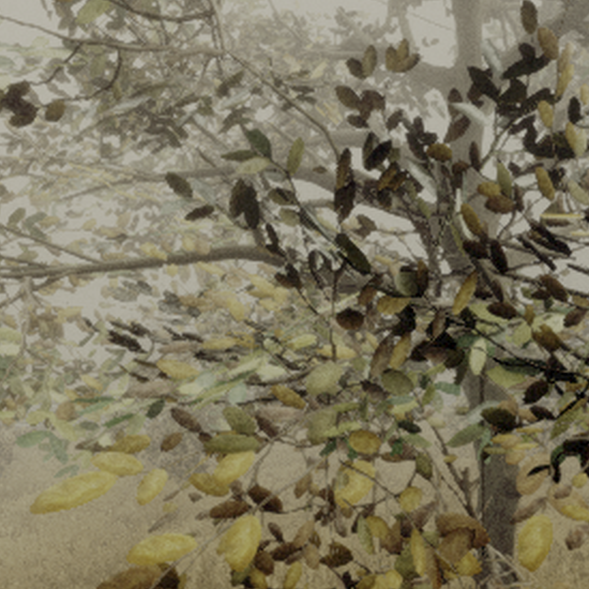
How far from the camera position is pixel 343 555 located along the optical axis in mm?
2951

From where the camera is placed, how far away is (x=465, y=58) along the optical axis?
672 cm

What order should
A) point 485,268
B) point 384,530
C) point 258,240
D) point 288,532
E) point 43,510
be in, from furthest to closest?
1. point 288,532
2. point 258,240
3. point 485,268
4. point 43,510
5. point 384,530

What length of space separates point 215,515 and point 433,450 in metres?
12.6

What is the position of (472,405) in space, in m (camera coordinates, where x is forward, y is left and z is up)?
(6.53, -1.78, -1.10)

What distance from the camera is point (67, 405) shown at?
411 cm

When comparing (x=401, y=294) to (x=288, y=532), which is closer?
(x=401, y=294)

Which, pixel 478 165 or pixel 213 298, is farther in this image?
pixel 213 298

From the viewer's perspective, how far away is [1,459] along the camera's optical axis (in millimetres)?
13754

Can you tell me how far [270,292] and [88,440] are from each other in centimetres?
357

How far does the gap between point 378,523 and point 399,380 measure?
0.45 m

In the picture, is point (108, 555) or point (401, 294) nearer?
point (401, 294)

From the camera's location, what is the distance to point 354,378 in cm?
1043

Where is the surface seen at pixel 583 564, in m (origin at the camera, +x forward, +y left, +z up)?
(7.43, -3.35, -3.12)

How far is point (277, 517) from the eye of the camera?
30.0ft

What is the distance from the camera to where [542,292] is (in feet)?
7.41

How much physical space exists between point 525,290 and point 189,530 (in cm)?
766

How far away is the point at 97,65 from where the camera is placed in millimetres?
5081

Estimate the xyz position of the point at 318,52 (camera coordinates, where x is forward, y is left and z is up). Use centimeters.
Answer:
(845, -37, 297)

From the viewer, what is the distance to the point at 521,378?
2714 mm

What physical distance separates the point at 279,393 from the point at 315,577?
4.75 metres

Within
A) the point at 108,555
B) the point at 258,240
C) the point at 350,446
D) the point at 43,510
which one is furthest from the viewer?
the point at 108,555

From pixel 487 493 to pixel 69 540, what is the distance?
14.7 ft
